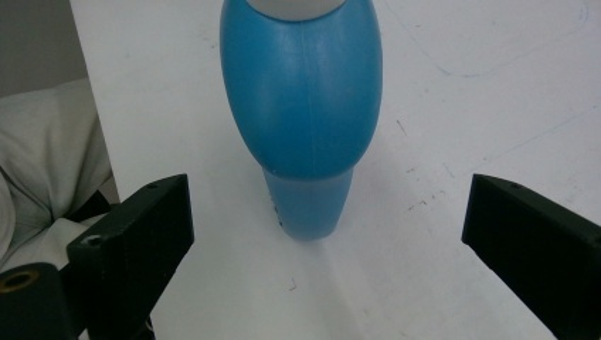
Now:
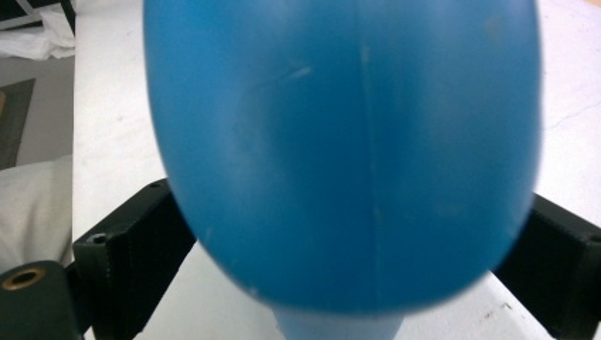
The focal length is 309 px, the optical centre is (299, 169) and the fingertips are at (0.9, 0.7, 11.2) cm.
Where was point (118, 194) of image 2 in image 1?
[139, 123]
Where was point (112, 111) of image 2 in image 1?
[118, 48]
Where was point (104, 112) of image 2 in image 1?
[110, 49]
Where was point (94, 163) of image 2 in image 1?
[113, 97]
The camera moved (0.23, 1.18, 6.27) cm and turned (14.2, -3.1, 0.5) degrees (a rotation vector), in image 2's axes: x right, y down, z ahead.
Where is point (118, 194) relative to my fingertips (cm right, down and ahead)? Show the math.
Match in image 1: (139, 123)
Lens distortion: small
With the camera's turn undone = (139, 123) rotated by (-14.2, 3.1, -0.5) degrees = (160, 202)
Disparity in x = 160 − 118 = 42 px
Pixels from centre = 160 − 299 = -139 px
Depth = (focal length × move right − pixels from centre × move ahead) ÷ disparity = (309 × 0.23 − (-139) × 6.27) ÷ 42 = (71.07 − (-871.53)) ÷ 42 = 942.6 ÷ 42 = 22.4 cm
Right of the camera = (x − centre x) × depth ÷ focal length = (118 − 299) × 22.4 ÷ 309 = -13.1 cm
Down from the camera = (y − centre y) × depth ÷ focal length = (194 − 169) × 22.4 ÷ 309 = 1.8 cm
From the fingertips = (right, down, depth) − fingertips = (-13.1, 1.8, 22.4) − (0.9, 0.7, 11.2) = (-14.0, 1.1, 11.2) cm
Between the fingers? no
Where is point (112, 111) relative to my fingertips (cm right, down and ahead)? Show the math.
Match in image 1: (118, 48)
Lens distortion: small
With the camera's turn undone = (118, 48) rotated by (-14.2, 3.1, -0.5) degrees = (149, 134)
Disparity in x = 149 − 112 = 37 px
Pixels from centre = 149 − 299 = -150 px
Depth = (focal length × move right − pixels from centre × move ahead) ÷ disparity = (309 × 0.23 − (-150) × 6.27) ÷ 37 = (71.07 − (-940.5)) ÷ 37 = 1011.57 ÷ 37 = 27.3 cm
Right of the camera ≈ -16.7 cm
Down from the camera ≈ -5.2 cm
From the fingertips = (right, down, depth) − fingertips = (-16.7, -5.2, 27.3) − (0.9, 0.7, 11.2) = (-17.6, -5.9, 16.1) cm
Between the fingers? no
